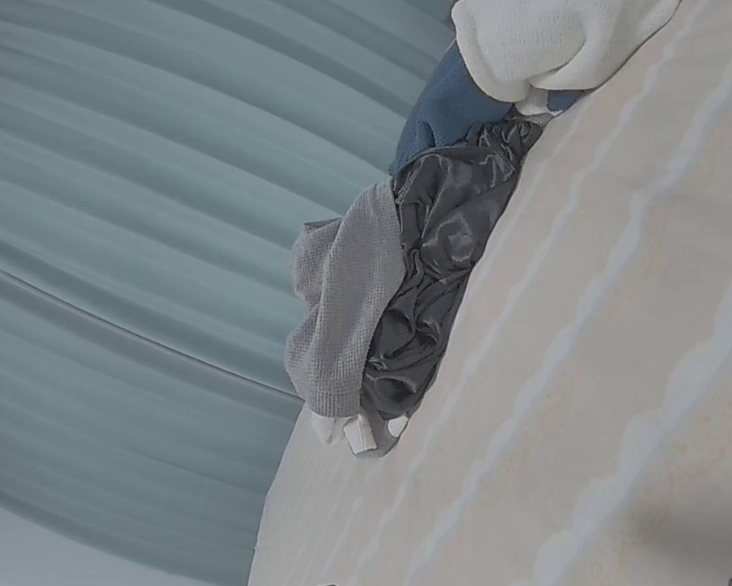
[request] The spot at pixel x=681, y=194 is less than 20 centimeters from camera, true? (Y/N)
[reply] Y.
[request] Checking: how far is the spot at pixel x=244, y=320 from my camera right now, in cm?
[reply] Estimated at 177.0 centimeters.
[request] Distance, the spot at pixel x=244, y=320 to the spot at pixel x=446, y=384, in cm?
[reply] Approximately 157.1 centimeters.
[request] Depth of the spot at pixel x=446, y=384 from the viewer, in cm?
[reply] It's roughly 29.8 centimeters from the lens.
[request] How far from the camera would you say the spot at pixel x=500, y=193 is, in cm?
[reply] It's 35.1 centimeters away.
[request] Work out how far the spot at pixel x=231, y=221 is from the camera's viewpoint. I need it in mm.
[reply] It's roughly 1633 millimeters from the lens.
